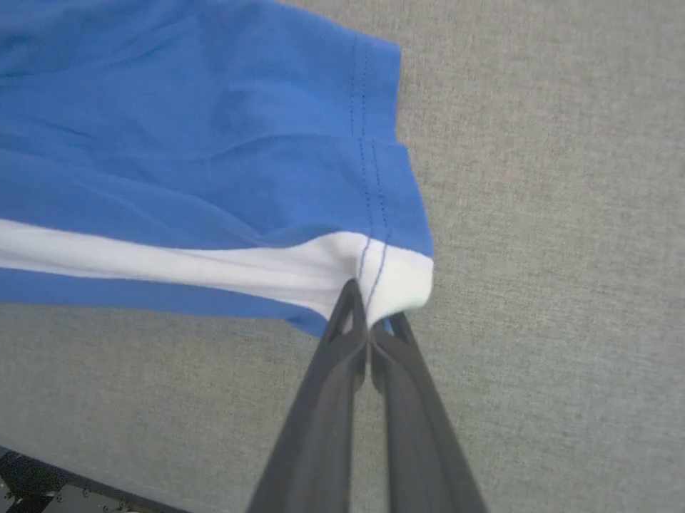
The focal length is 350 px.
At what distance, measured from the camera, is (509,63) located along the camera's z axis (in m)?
0.15

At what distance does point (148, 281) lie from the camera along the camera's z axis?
0.506 feet

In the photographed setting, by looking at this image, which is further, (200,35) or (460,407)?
(200,35)

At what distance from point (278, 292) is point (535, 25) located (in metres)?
0.16

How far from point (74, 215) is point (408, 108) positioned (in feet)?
0.51

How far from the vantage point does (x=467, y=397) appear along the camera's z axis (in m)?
0.13

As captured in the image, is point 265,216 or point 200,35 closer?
point 265,216

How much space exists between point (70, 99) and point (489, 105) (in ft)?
0.65

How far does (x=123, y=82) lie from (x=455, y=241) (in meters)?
0.17

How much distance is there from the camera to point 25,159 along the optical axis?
16.2 cm

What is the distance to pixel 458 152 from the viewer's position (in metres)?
0.14

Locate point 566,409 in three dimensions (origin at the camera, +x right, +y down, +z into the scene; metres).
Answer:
(0.085, 0.058, 0.129)

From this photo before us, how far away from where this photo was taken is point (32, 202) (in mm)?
160

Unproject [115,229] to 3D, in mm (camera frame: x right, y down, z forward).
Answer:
(-99, -12, 155)

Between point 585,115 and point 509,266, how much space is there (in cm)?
7.0

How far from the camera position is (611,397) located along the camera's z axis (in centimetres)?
12.8

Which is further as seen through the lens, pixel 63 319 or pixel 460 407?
pixel 63 319

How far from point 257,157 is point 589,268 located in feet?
0.47

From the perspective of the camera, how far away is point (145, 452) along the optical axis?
0.504 feet

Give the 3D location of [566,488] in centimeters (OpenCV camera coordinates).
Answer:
(8.3, 8.7, 12.6)

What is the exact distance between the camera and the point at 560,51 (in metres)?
0.14
